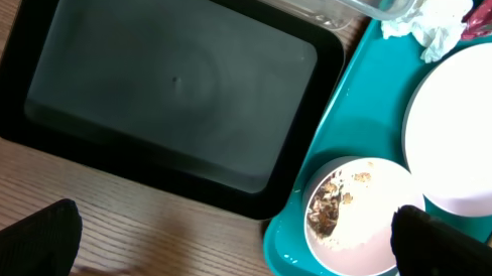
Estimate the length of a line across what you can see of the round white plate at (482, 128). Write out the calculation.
Actual size ≈ 18.6 cm
Opposite edges: (481, 44), (481, 215)
Apparent size = 215 - 44 = 171 px
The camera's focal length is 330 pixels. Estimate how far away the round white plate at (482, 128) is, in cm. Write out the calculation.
Distance from the camera = focal length · actual size / apparent size = 330 · 18.6 / 171 = 35.9 cm
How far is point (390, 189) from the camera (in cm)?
33.0
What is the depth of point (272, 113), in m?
0.33
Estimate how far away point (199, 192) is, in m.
0.32
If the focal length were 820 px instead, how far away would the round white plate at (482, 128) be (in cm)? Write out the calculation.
Distance from the camera = focal length · actual size / apparent size = 820 · 18.6 / 171 = 89.2 cm
